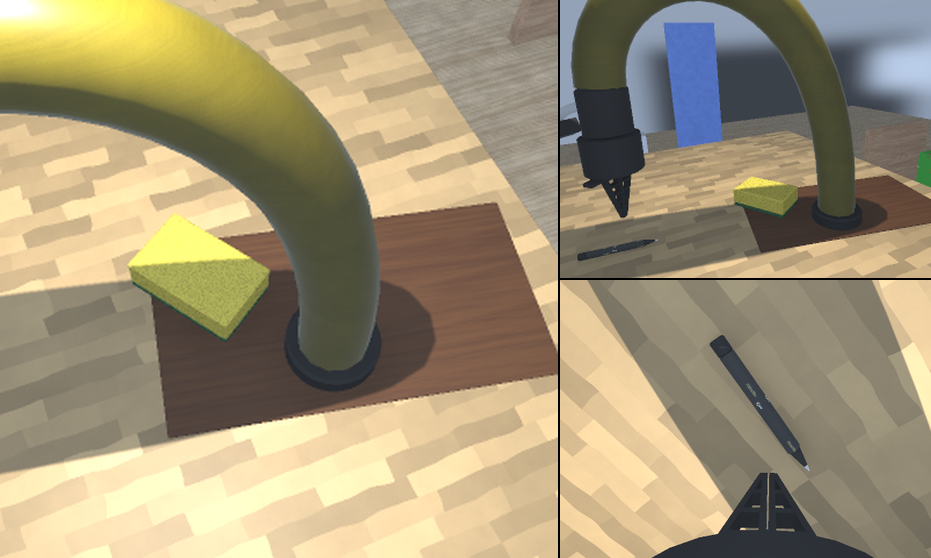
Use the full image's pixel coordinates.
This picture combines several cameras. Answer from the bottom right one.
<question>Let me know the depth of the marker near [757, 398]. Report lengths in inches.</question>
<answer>7.3 inches or so.</answer>
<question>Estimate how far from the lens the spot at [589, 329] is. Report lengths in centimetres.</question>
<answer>Depth: 19.2 centimetres.</answer>
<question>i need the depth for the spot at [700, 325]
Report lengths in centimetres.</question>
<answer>Maybe 18.3 centimetres.</answer>
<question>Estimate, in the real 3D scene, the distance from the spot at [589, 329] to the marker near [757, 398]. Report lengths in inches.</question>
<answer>I'd say 4.9 inches.</answer>
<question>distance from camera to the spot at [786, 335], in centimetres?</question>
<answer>17.9 centimetres, roughly.</answer>
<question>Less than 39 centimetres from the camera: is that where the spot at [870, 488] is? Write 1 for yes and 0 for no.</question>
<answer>1</answer>
